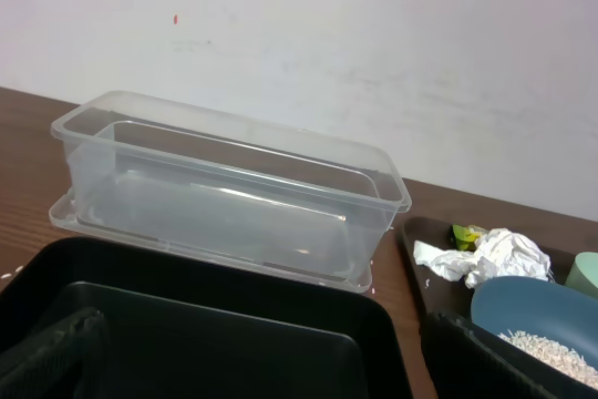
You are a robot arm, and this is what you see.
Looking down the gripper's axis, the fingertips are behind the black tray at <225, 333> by 5.3 inches.
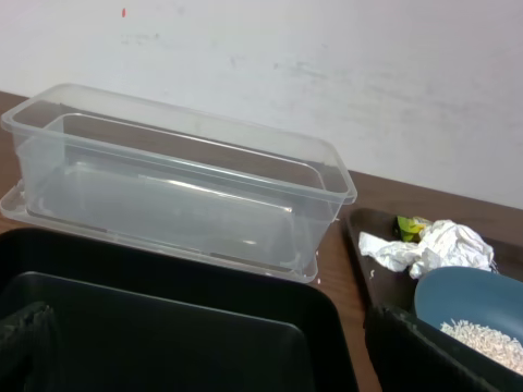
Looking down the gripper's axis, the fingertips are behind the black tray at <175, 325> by 5.4 inches.
